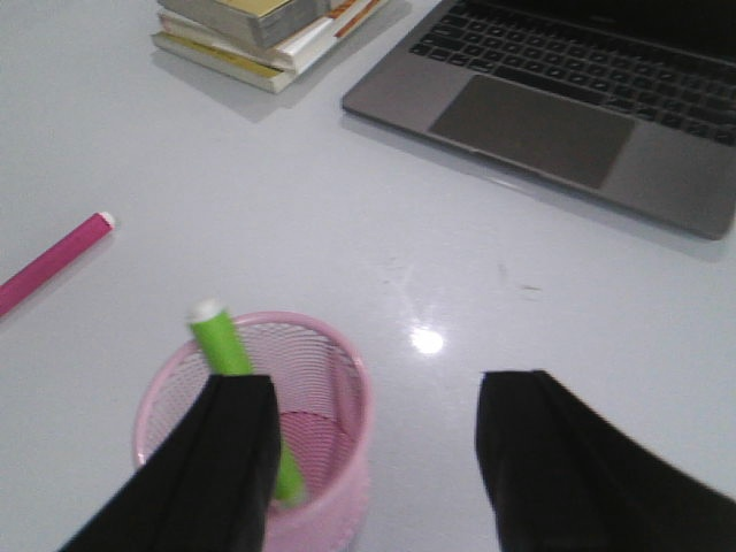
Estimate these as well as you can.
Q1. Okay, the point at <652, 119> versus the point at <27, 384>: which one's closer to the camera?
A1. The point at <27, 384>

Q2. Okay, the point at <173, 531> versus the point at <453, 158>: which one's closer to the camera?
A2. The point at <173, 531>

Q3. From where this photo was taken, how far away is the point at <104, 189>? Roughly is fine. Don't use digits.
A3. Forty-four centimetres

Q4. i need the depth for the point at <515, 212>
Roughly is fine. Don't use digits.
A4. Forty centimetres

Q5. How far is the point at <104, 189> to the point at <173, 531>? Roughly is fine. Don't use digits.
A5. Forty-one centimetres

